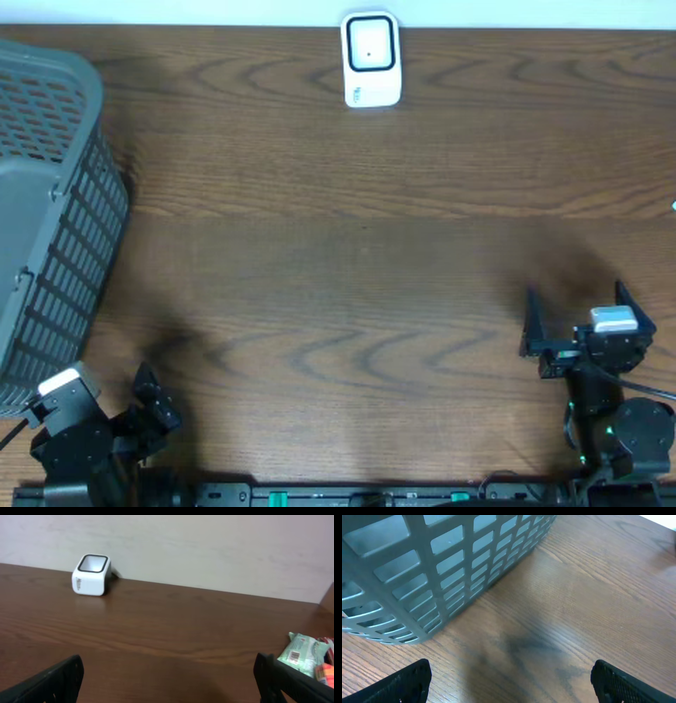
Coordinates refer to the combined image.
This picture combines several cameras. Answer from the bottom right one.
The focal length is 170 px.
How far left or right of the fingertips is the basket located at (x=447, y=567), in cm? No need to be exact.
left 5
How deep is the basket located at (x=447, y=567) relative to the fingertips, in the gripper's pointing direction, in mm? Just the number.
71
